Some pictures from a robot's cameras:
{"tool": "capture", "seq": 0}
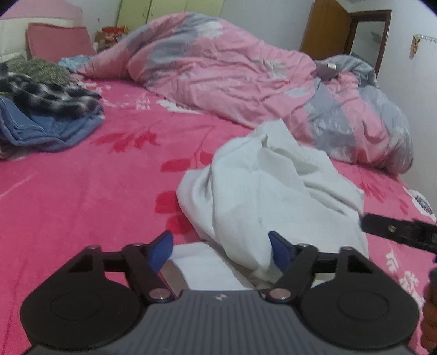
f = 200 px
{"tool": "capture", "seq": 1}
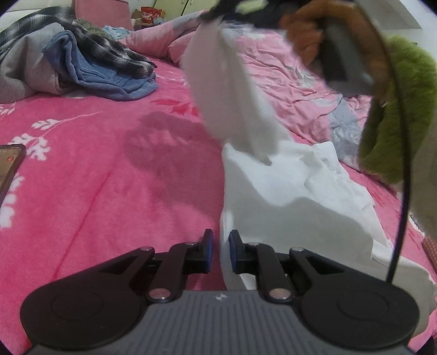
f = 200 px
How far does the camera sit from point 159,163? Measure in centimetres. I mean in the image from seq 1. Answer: Measured from the camera, point 159,163 is 21.2 cm away.
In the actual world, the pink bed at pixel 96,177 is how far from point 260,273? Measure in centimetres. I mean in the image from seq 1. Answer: In the real scene, the pink bed at pixel 96,177 and point 260,273 are separated by 16.0 cm, point to point.
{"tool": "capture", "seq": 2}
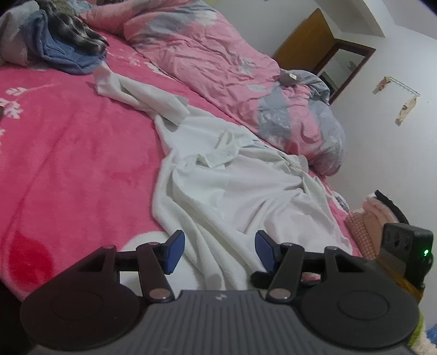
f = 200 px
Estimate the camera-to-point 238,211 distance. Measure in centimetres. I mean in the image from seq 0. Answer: The distance from the camera to point 238,211 is 16.8 cm.
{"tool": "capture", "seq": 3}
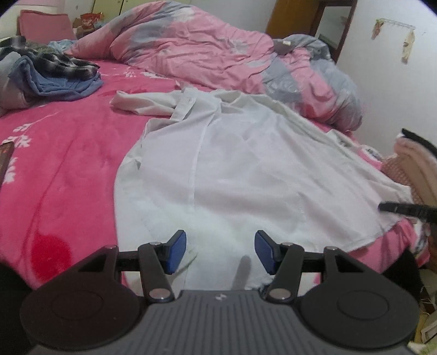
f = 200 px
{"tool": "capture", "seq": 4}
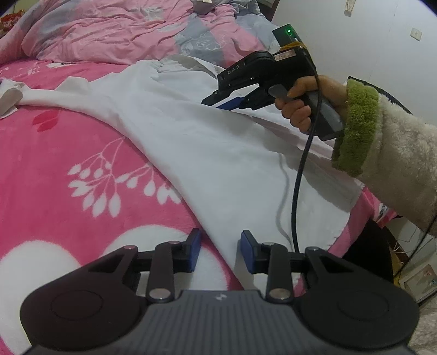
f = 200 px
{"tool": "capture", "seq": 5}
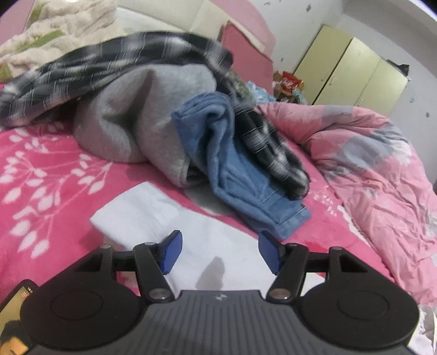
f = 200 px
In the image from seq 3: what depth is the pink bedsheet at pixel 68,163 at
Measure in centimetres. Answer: The pink bedsheet at pixel 68,163 sits 18.6 cm from the camera.
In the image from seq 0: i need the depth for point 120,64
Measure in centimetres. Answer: The estimated depth of point 120,64 from the camera is 71.9 cm.
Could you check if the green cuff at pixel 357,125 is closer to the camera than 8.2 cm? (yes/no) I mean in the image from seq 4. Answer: No
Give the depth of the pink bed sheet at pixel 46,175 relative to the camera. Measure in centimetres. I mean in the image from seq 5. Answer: The pink bed sheet at pixel 46,175 sits 14.8 cm from the camera.
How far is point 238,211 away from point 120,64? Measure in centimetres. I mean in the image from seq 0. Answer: The Euclidean distance from point 238,211 to point 120,64 measures 91.9 cm.
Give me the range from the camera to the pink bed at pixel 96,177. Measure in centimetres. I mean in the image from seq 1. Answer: Looking through the camera, the pink bed at pixel 96,177 is about 15.8 cm away.
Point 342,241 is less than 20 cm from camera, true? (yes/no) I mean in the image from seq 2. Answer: No
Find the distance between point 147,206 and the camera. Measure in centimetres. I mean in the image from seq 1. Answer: Looking through the camera, point 147,206 is about 16.1 cm away.
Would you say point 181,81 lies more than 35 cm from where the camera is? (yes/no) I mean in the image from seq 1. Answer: Yes
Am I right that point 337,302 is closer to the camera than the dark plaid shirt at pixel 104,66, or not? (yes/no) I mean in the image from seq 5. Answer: Yes
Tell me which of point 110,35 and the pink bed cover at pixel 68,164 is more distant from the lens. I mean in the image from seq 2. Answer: Looking at point 110,35 and the pink bed cover at pixel 68,164, the one further back is point 110,35.
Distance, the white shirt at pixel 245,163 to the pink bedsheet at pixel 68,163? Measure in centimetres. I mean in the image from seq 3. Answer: The distance of the white shirt at pixel 245,163 from the pink bedsheet at pixel 68,163 is about 23.2 cm.
